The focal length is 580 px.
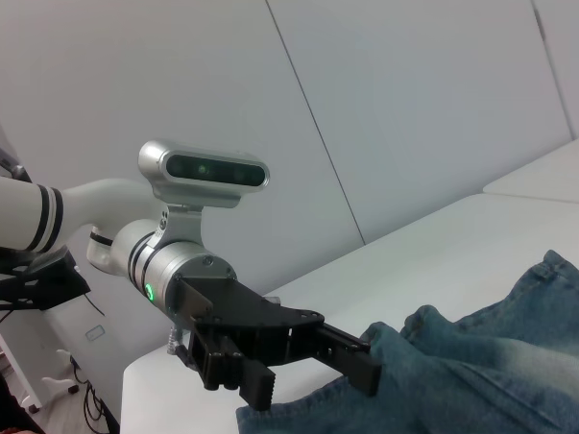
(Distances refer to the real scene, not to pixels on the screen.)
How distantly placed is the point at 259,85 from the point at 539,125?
46.1 centimetres

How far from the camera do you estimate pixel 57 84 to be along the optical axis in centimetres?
79.1

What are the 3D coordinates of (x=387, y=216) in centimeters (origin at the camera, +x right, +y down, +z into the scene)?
(15.6, -0.1, 92.2)

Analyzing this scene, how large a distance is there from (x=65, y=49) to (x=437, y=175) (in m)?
0.572

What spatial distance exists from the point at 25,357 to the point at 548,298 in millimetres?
3468

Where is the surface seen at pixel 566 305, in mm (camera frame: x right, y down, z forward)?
(228, 73, 481)

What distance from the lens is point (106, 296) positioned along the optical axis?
0.857 metres

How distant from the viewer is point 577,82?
0.942 meters

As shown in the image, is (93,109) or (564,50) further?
(564,50)

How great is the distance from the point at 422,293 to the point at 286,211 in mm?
300

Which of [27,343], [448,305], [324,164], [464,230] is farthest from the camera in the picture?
[27,343]

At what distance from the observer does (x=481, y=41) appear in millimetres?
897

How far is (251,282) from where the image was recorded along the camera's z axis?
0.897 m

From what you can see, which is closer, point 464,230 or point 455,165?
point 464,230

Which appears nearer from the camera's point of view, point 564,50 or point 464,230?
point 464,230

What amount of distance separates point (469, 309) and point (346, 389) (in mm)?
162

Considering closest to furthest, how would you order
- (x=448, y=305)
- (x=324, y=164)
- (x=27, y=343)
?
(x=448, y=305)
(x=324, y=164)
(x=27, y=343)

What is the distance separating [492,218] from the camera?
2.561ft

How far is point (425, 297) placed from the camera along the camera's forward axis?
24.93 inches

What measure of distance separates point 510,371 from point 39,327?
3.413 m

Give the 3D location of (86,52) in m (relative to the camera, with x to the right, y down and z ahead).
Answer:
(-0.271, -0.220, 0.791)

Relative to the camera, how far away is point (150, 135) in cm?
82.8

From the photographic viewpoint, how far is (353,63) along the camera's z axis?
2.844 feet
